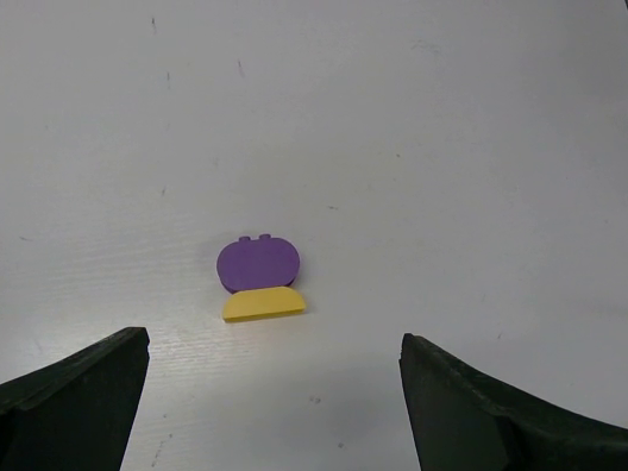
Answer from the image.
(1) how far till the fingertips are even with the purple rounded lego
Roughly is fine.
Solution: 16 cm
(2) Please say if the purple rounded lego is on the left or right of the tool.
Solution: left
